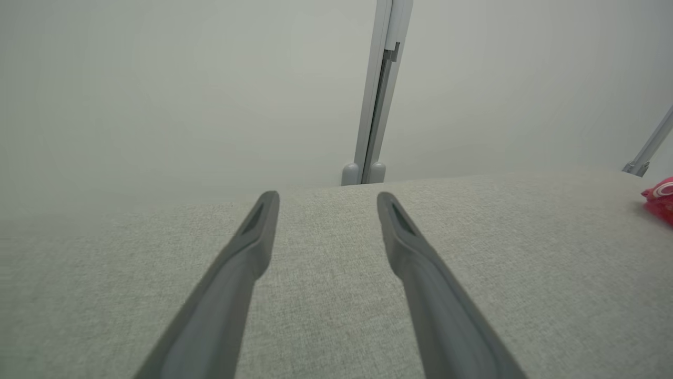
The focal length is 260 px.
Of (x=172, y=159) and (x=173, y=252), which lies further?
(x=172, y=159)

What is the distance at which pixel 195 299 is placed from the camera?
0.203 ft

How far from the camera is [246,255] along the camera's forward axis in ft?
0.248

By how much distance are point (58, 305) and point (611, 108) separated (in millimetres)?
1195

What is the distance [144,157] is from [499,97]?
0.790 meters

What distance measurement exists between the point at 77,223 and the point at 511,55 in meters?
0.785

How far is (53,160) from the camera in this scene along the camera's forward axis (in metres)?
0.452

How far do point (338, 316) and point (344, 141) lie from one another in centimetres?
45.2

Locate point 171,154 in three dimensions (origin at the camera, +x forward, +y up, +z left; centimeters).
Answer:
(49.9, 4.9, 32.5)

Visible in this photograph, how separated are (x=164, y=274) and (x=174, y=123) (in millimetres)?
379

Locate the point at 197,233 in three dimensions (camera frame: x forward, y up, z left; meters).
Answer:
(0.227, -0.048, 0.123)

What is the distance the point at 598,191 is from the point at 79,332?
1.842 feet

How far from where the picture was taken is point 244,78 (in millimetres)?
461

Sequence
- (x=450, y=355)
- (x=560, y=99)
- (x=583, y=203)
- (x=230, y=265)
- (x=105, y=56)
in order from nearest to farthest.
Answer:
(x=450, y=355) → (x=230, y=265) → (x=583, y=203) → (x=105, y=56) → (x=560, y=99)

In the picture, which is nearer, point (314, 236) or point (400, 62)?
point (314, 236)

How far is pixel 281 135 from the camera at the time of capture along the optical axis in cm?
53.3

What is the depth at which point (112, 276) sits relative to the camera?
178 mm

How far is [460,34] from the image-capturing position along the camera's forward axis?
513 mm

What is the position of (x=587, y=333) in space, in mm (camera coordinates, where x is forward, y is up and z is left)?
(158, -101, -164)

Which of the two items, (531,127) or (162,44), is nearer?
(162,44)

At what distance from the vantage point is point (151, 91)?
0.436 m

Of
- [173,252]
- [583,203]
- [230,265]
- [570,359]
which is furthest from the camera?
[583,203]

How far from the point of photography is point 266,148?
54.1cm
